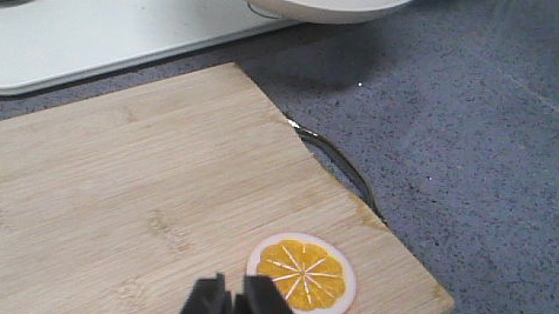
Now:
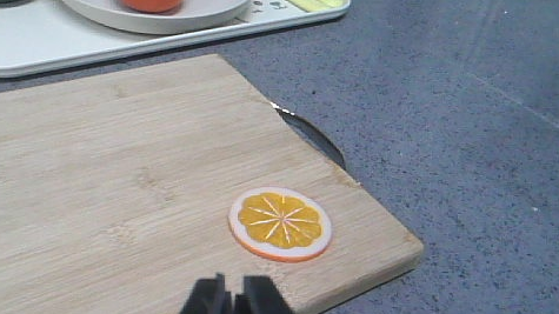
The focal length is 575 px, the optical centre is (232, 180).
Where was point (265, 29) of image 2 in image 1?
[285, 26]
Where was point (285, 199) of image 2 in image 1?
[306, 248]
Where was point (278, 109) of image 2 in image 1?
[299, 131]
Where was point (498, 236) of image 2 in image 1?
[533, 280]
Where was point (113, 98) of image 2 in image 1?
[123, 122]
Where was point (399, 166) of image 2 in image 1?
[428, 194]
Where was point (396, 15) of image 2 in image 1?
[427, 2]
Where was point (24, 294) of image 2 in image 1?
out of view
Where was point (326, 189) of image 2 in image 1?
[350, 232]
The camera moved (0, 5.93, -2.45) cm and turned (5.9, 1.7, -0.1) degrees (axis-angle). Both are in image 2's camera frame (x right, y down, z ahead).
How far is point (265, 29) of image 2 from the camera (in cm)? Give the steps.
Same point in image 1: (285, 26)
Lens distortion: small
Without the rotation = (285, 26) rotated by (-5.9, -1.7, 0.1) degrees = (267, 88)
Parallax in y = 88 - 29 = 59 px
Pixels from centre = 88 - 180 = -92 px
Depth = (focal length * move down - pixels from centre * move ahead) / parallax = (575 * 5.93 - (-92) * (-2.45)) / 59 = (3409.75 - 225.4) / 59 = 3184.35 / 59 = 54.0 cm
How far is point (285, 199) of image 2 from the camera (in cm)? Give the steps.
Same point in image 1: (306, 248)
Lens distortion: small
Without the rotation = (306, 248) rotated by (-5.9, -1.7, 0.1) degrees = (290, 309)
Parallax in y = 309 - 199 = 110 px
Pixels from centre = 309 - 180 = 129 px
Depth = (focal length * move down - pixels from centre * move ahead) / parallax = (575 * 5.93 - 129 * (-2.45)) / 110 = (3409.75 - (-316.05)) / 110 = 3725.8 / 110 = 33.9 cm
